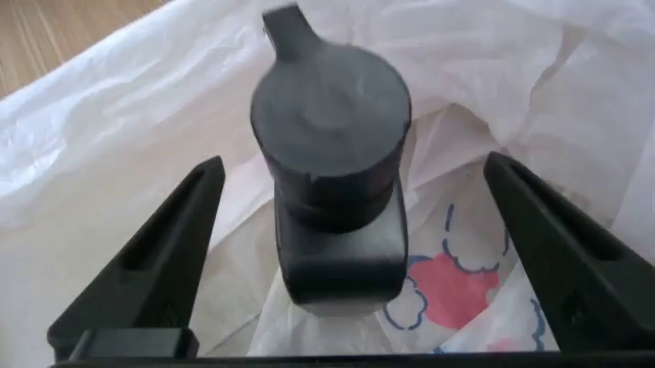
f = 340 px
- the spot at pixel (468, 173) depth from viewpoint: 18 cm
- depth at the spot at pixel (22, 135): 13 cm
- the spot at pixel (416, 212) depth value: 18 cm
- the spot at pixel (470, 165) distance from lens: 18 cm
- the spot at pixel (424, 166) depth (from camera): 18 cm
